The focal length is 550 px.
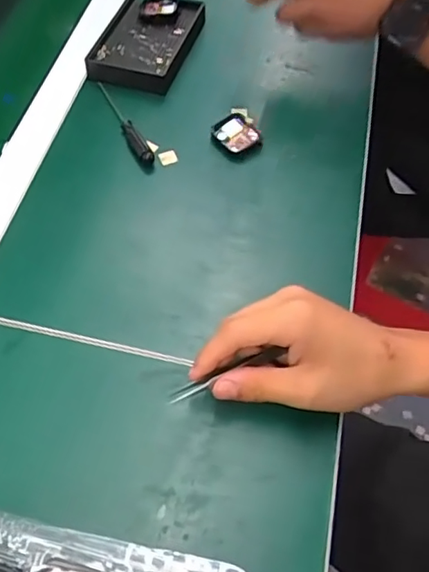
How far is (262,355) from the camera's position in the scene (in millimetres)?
382

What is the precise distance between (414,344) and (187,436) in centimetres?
16.4

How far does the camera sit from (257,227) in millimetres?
485

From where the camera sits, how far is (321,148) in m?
0.55

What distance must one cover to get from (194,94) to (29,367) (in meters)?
0.33

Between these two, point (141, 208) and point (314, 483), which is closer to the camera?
point (314, 483)

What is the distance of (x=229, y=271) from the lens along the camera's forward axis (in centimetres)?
45.1

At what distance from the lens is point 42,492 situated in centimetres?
35.5

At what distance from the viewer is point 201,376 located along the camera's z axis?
360 millimetres

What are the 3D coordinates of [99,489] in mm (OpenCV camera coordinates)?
(-77, 135, 360)

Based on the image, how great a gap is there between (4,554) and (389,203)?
68.6 cm

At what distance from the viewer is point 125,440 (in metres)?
0.38

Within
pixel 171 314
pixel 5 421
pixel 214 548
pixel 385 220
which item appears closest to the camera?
pixel 214 548

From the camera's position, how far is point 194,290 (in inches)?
17.37

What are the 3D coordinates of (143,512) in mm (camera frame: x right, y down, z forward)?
(-46, 146, 353)

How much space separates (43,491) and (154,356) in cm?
11.9

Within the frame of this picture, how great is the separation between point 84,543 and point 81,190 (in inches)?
13.25

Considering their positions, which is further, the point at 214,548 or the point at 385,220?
the point at 385,220

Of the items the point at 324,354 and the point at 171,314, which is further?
the point at 171,314

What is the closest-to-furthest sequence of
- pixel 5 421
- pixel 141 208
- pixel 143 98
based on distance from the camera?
1. pixel 5 421
2. pixel 141 208
3. pixel 143 98

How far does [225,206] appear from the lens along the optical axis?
48.5cm

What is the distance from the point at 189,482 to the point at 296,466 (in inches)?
2.85

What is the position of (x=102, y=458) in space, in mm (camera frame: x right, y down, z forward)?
(-77, 118, 371)
